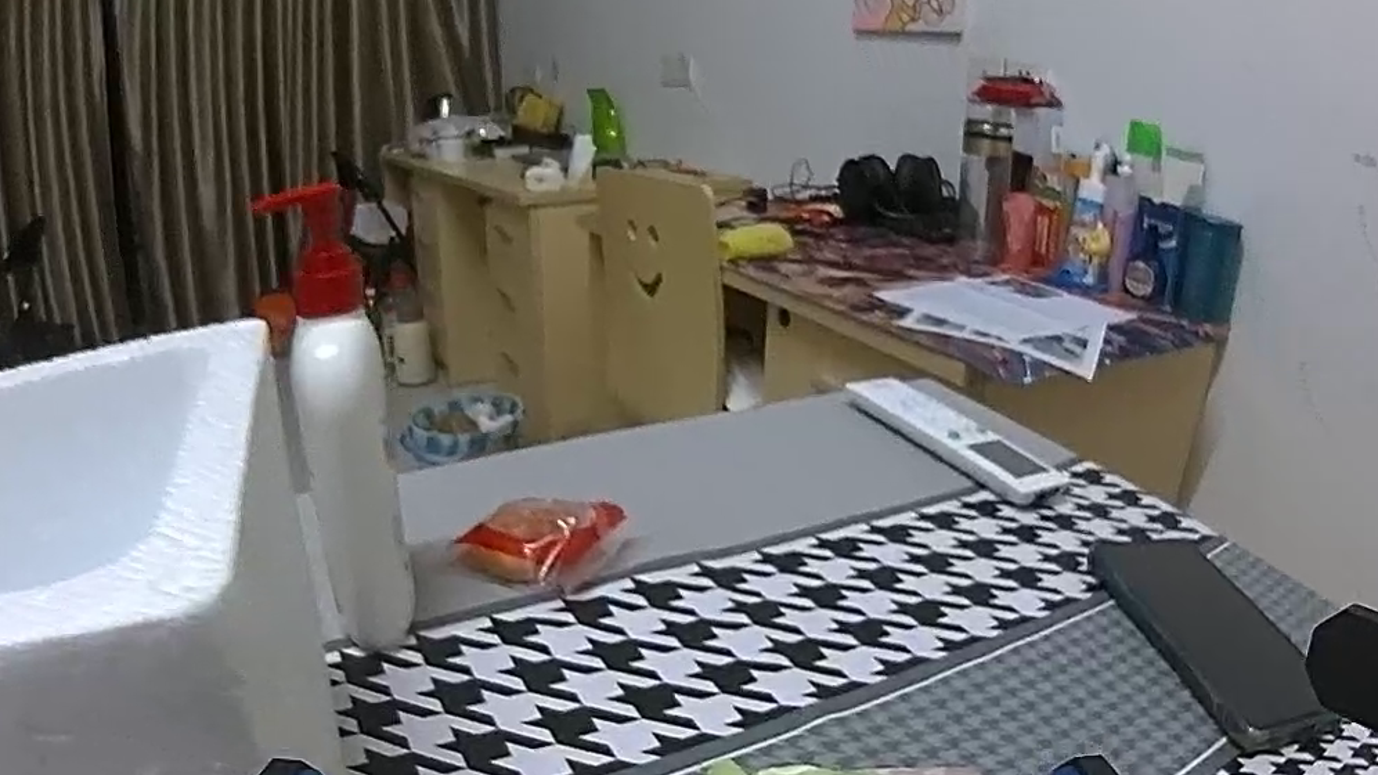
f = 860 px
[request] If a tape measure were stretched from the white remote to the red snack packet at pixel (527, 541), which way would it unroll in the image, right or left?
[reply] Left.
[request] Scanning the image like a line of English text, which would you come to first, the red snack packet at pixel (527, 541) or the white remote?
[reply] The red snack packet.
[request] If the image were cropped to keep only x >= width / 2, would the part of the white styrofoam box at pixel (21, 628) be cut out?
[reply] Yes.
[request] Would the white remote need a longer hook than the red snack packet at pixel (527, 541) to pull it in to the camera?
[reply] Yes.
